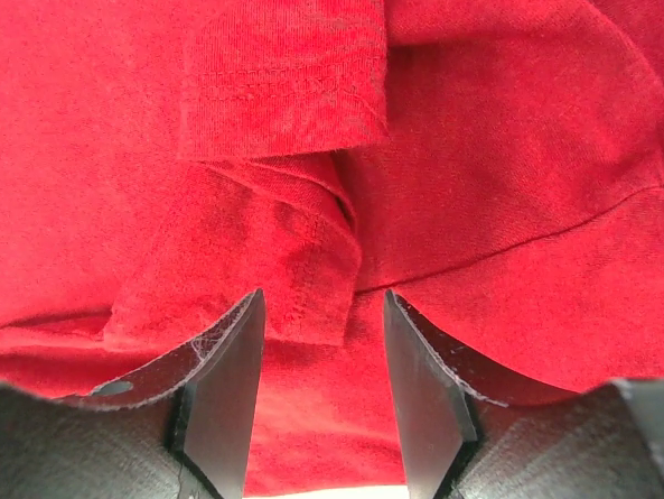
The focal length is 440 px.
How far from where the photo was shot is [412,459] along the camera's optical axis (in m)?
0.101

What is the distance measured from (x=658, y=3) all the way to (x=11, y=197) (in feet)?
0.794

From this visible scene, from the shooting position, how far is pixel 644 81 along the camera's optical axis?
11.7cm

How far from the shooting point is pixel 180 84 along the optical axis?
0.500 feet

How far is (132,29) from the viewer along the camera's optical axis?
0.493 ft

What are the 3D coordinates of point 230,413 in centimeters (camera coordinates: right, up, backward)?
(-2.3, -3.6, -9.7)

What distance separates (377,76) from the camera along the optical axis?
0.385 ft

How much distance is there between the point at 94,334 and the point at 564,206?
190mm

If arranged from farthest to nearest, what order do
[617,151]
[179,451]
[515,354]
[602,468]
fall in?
[515,354]
[617,151]
[179,451]
[602,468]

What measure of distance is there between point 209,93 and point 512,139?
9.0cm

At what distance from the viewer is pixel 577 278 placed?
14.1 centimetres

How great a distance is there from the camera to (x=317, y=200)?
0.135m

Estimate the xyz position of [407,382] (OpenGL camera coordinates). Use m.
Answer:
(0.018, -0.032, -0.107)

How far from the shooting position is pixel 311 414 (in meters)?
0.186

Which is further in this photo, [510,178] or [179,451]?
[510,178]

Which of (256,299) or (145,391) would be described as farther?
(256,299)

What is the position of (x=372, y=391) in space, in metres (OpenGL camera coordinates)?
(0.016, -0.057, -0.176)

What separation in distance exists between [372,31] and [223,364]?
9.1cm

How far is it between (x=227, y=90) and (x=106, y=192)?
86 millimetres

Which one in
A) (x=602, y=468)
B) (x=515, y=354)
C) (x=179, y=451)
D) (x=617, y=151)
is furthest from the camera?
(x=515, y=354)

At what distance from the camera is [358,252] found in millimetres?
151

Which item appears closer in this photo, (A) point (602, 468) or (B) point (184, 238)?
(A) point (602, 468)

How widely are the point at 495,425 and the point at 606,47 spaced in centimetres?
11.2
